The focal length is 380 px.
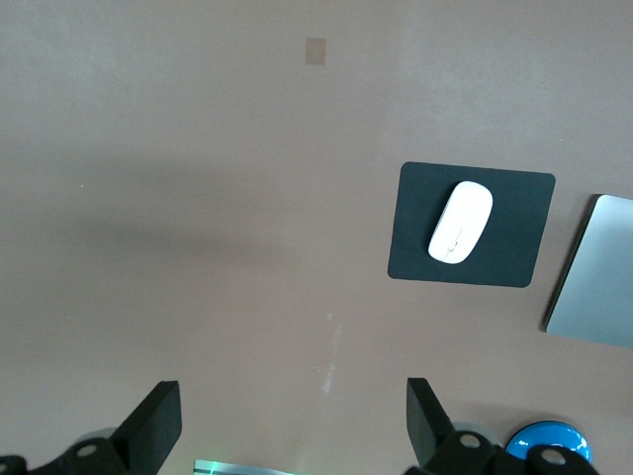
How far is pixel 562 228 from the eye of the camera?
522 millimetres

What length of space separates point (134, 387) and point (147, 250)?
0.228 metres

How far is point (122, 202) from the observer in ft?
1.669

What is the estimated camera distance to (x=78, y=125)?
0.481 metres

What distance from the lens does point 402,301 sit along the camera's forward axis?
55.2cm

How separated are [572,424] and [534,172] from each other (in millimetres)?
421

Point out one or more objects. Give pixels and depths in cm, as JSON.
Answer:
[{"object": "mouse", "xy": [460, 221], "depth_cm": 49.6}]

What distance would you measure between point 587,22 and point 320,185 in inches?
14.58

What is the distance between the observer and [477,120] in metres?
0.483

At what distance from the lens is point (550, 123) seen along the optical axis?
484 millimetres

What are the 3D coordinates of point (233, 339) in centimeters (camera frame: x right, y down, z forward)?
(-12.7, 14.5, 56.8)

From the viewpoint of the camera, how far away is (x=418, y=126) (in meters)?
0.485

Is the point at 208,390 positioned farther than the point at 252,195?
Yes

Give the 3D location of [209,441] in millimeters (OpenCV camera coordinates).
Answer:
(-180, 326, 621)

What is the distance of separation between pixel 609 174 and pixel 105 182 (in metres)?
0.666

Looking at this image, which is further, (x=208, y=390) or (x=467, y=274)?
(x=208, y=390)

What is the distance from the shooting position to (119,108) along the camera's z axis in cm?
47.6

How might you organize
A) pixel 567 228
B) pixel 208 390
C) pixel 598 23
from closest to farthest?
1. pixel 598 23
2. pixel 567 228
3. pixel 208 390
